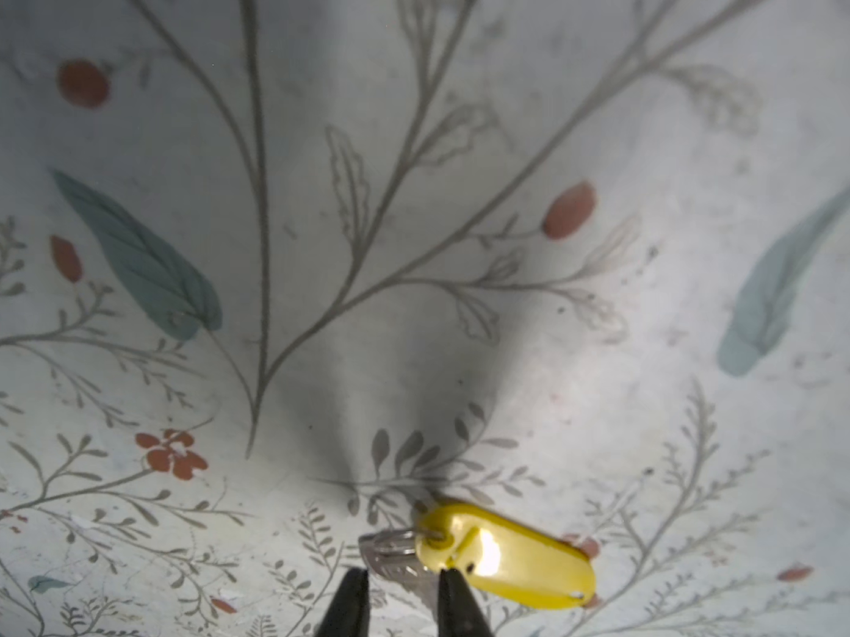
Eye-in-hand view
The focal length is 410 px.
- alignment offset from the gripper axis to the floral table cover at (x=473, y=95): 1.0 centimetres right, 9.2 centimetres up
- the yellow tag at (x=493, y=557) lateral side relative to the gripper: right
- side shift to align with the loose key at (x=390, y=562): 0.3 centimetres left
